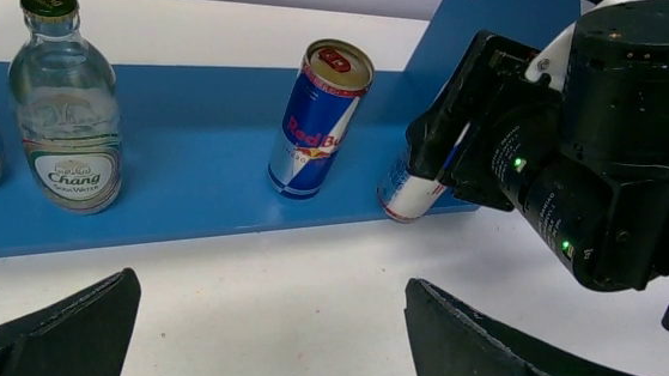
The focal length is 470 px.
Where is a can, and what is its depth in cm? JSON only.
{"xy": [334, 78], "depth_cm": 31.5}
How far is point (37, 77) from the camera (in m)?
0.256
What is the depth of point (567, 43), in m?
0.261
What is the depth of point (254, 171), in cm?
43.1
